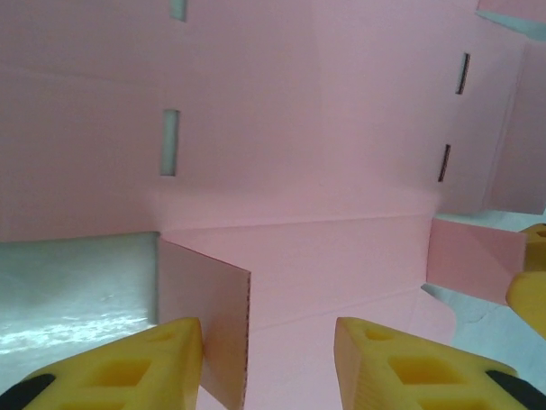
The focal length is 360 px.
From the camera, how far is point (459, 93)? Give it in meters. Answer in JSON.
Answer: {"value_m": 0.185}
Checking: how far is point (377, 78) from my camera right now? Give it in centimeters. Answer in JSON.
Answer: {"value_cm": 14.9}
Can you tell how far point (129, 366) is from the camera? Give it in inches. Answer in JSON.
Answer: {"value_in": 2.8}
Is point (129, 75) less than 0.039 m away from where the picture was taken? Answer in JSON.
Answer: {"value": false}
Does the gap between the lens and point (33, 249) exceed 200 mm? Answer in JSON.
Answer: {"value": false}
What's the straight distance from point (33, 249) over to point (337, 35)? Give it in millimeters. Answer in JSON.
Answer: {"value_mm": 123}
